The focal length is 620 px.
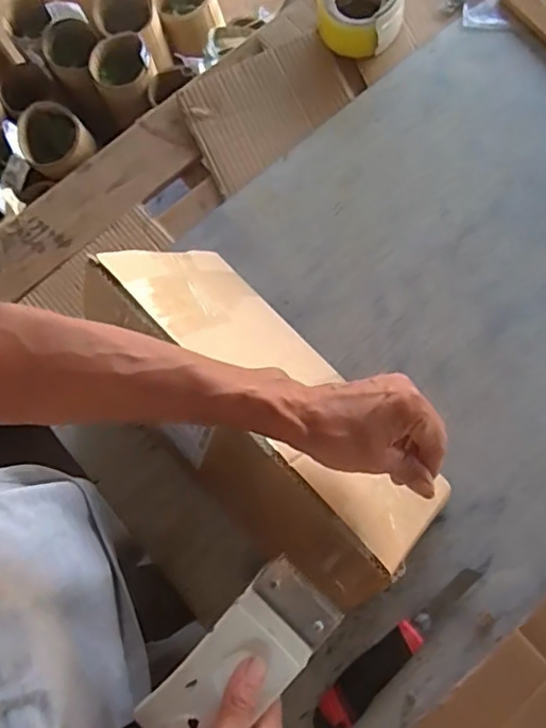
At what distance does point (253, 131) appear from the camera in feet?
2.537

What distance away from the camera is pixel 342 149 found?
74.1 cm

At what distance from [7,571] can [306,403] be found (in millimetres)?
231

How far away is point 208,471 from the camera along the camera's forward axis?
0.662 m

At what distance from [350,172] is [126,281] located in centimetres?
31.7

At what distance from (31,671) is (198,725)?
0.401 feet

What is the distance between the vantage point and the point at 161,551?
2.204 feet

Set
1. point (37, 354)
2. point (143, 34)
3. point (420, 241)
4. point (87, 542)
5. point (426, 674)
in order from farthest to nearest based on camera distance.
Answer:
point (143, 34) → point (420, 241) → point (426, 674) → point (87, 542) → point (37, 354)

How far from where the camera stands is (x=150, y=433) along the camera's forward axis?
2.289 ft

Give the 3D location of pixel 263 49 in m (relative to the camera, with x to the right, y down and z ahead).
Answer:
(-0.008, -0.396, 0.789)

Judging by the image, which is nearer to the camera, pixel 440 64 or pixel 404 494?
pixel 404 494

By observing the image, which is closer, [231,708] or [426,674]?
[231,708]

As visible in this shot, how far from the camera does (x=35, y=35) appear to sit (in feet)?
4.480

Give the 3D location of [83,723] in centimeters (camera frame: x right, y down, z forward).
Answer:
(-13.1, 25.2, 44.3)

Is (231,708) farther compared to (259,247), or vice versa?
(259,247)

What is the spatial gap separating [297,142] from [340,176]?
72 mm

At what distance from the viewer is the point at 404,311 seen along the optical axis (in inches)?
27.31

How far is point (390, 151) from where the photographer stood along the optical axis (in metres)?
0.727

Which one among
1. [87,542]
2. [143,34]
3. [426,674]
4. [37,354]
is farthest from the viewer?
[143,34]

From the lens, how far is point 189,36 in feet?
4.605

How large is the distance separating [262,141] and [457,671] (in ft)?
2.091

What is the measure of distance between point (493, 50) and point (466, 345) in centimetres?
38.2

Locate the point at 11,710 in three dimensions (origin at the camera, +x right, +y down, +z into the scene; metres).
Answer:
(-0.156, 0.210, 0.388)
